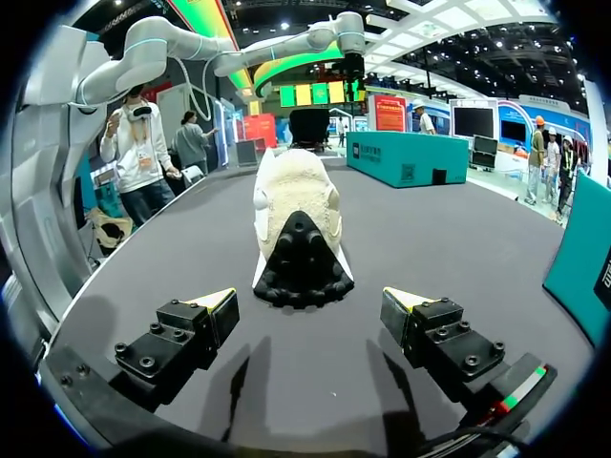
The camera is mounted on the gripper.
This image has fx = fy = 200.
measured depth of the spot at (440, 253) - 0.208 meters
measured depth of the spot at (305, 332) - 0.137 meters
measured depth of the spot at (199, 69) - 3.607 meters
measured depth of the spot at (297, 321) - 0.148 meters
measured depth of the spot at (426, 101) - 5.147 meters
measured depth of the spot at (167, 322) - 0.063 meters
